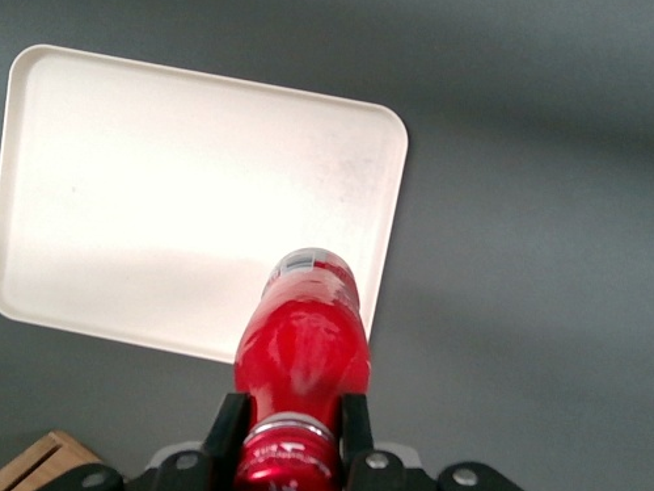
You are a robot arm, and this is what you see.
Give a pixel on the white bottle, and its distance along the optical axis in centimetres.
can't see any white bottle

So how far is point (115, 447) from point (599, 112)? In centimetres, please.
57.9

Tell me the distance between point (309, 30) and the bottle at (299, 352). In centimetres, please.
38.8

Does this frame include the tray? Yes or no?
yes

